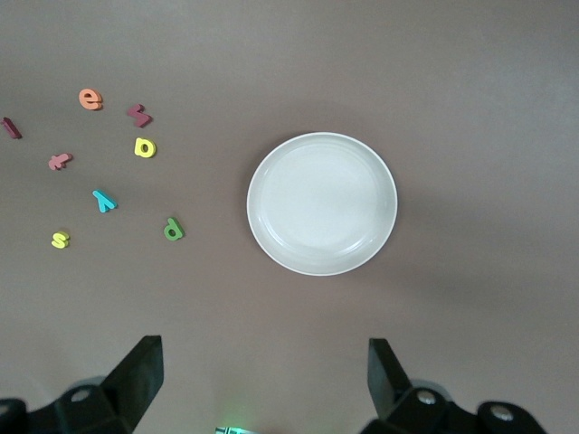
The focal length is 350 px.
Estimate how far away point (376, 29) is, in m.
0.415
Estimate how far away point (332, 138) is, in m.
0.441
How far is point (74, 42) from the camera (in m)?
0.439
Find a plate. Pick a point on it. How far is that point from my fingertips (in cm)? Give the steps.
Where the fingertips would meet: at (268, 345), depth ≈ 16.4 cm
Plate: at (322, 199), depth ≈ 48.1 cm
Forward = object depth - fingertip depth = 48.1 - 16.4 = 31.7 cm
Right of the fingertips ≈ 5.3 cm
Down from the fingertips ≈ -8.6 cm
Distance = √(forward² + right² + down²) = √(31.7² + 5.3² + (-8.6)²) = 33.3 cm
